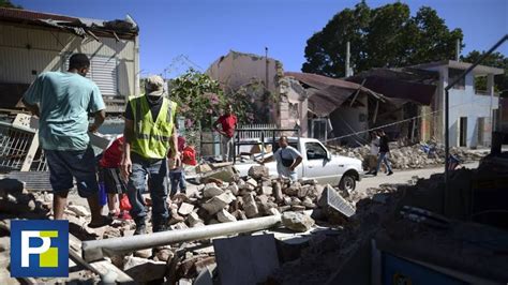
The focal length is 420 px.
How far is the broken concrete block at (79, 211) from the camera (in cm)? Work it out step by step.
Endpoints: (66, 210), (89, 212)
Actual size: about 30.8 cm
Size in the image = sqrt((89 - 66)^2 + (212 - 210)^2) = 23 px
Depth = focal length * actual size / size in the image = 420 * 30.8 / 23 = 562.4 cm
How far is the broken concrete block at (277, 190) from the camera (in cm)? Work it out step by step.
Endpoints: (275, 181), (279, 202)
Actual size: about 34.1 cm
Size in the image = sqrt((279 - 275)^2 + (202 - 181)^2) = 21 px
Depth = focal length * actual size / size in the image = 420 * 34.1 / 21 = 682.0 cm
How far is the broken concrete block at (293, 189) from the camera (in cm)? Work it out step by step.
Endpoints: (284, 189), (299, 189)
Actual size: about 25.6 cm
Size in the image = 299 - 284 = 15 px
Depth = focal length * actual size / size in the image = 420 * 25.6 / 15 = 716.8 cm
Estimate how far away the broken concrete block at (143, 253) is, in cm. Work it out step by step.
Endpoints: (134, 255), (152, 252)
Actual size: about 17.7 cm
Size in the image = sqrt((152 - 134)^2 + (255 - 252)^2) = 18 px
Depth = focal length * actual size / size in the image = 420 * 17.7 / 18 = 413.0 cm
